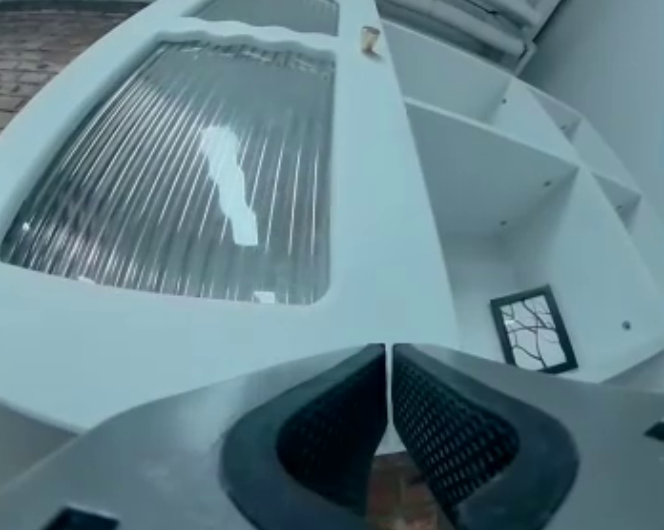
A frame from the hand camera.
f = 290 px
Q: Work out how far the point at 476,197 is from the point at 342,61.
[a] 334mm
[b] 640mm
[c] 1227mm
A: a
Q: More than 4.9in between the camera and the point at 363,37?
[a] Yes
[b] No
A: a
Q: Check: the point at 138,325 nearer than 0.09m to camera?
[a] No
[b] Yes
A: a
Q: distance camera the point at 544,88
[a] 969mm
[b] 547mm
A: a
